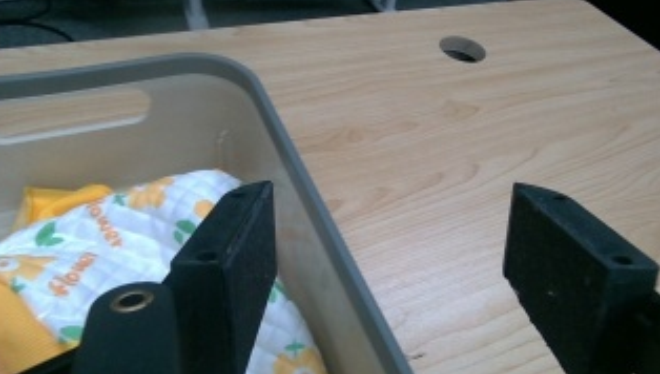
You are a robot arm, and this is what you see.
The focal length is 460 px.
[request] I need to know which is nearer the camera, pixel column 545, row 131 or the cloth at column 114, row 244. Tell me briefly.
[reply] the cloth at column 114, row 244
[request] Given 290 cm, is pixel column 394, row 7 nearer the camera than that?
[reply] yep
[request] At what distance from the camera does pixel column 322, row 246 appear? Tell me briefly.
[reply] 19.0 cm.
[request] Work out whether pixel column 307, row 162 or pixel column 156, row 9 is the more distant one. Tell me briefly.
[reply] The more distant is pixel column 156, row 9.
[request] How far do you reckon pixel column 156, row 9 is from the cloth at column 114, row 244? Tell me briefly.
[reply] About 173.0 cm.
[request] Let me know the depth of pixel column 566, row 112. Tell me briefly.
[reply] I'd estimate 41.4 cm.
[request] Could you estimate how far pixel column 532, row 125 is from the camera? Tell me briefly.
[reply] I'd estimate 39.5 cm.
